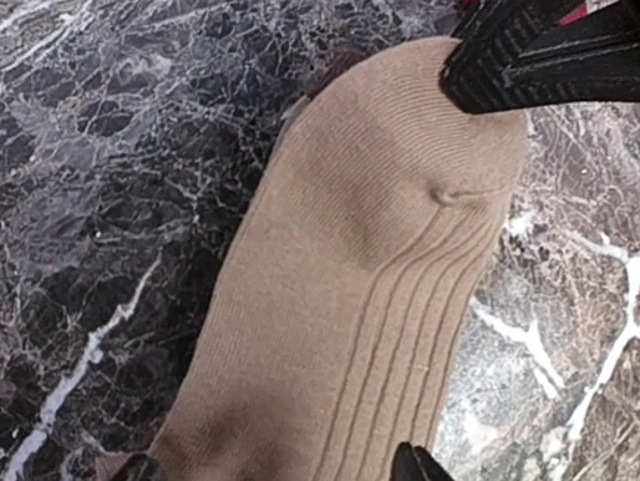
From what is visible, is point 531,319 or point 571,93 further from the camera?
point 531,319

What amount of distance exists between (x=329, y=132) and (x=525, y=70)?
0.179 feet

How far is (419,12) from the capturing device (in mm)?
200

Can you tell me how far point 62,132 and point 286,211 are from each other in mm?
88

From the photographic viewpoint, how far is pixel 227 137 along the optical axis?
0.171 meters

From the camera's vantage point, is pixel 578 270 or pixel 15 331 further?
pixel 578 270

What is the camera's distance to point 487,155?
5.44 inches

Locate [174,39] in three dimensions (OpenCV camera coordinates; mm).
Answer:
(-54, -76, 175)

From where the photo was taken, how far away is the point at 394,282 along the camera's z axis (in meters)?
0.152

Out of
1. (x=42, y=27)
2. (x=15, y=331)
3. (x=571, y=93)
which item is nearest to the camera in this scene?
(x=571, y=93)

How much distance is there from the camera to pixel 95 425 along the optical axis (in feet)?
0.464

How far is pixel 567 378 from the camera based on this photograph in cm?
17.7

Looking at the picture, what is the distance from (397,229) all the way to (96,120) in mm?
109

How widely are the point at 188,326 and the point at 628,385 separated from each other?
17.8 centimetres

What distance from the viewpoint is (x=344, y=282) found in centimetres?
14.8

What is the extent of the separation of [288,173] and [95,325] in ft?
0.255

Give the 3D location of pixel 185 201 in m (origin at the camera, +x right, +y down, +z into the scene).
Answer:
(-0.044, -0.013, 0.163)

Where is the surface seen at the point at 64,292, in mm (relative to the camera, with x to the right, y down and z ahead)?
(-82, 18, 148)

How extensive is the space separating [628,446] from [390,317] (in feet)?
0.430

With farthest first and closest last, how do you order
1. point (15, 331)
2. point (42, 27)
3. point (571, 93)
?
point (42, 27) → point (15, 331) → point (571, 93)

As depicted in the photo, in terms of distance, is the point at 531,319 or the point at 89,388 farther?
the point at 531,319

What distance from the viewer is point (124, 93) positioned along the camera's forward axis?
16.6 centimetres

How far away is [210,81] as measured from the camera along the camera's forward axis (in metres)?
0.174
